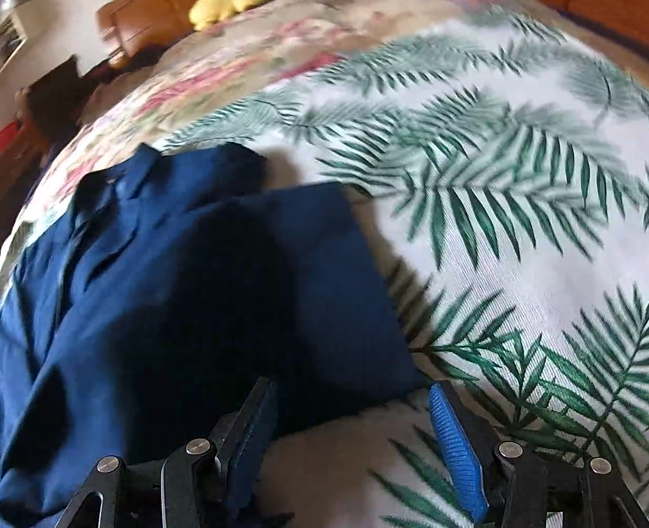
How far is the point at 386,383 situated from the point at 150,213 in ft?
0.706

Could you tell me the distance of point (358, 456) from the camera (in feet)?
0.358

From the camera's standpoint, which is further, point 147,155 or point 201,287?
point 147,155

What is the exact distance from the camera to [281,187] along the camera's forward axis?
224 mm

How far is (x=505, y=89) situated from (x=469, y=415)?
0.244 meters

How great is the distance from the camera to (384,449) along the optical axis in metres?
0.108

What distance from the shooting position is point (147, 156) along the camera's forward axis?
0.290 metres

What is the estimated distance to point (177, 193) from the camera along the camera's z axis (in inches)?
8.84

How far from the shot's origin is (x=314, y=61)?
1.298ft

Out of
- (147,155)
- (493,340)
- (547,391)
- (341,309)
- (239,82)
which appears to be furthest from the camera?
(239,82)

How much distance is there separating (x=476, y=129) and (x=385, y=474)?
8.28 inches

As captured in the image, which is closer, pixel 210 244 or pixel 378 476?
pixel 378 476

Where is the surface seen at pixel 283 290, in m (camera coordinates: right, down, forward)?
(-0.019, 0.012, 0.151)

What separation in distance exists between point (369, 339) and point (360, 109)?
20.9 centimetres

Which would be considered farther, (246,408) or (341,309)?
(341,309)

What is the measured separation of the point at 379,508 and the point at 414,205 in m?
0.150

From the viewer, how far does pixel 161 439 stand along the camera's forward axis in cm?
10.1

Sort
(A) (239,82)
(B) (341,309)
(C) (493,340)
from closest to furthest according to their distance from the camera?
(C) (493,340)
(B) (341,309)
(A) (239,82)

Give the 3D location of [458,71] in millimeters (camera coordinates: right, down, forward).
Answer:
(117, -183, 244)

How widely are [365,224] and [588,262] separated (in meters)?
0.120

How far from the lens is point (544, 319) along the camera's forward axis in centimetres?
11.2

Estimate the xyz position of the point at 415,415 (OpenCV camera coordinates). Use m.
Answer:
(0.035, 0.058, 0.112)

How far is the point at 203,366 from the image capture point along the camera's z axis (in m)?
0.124
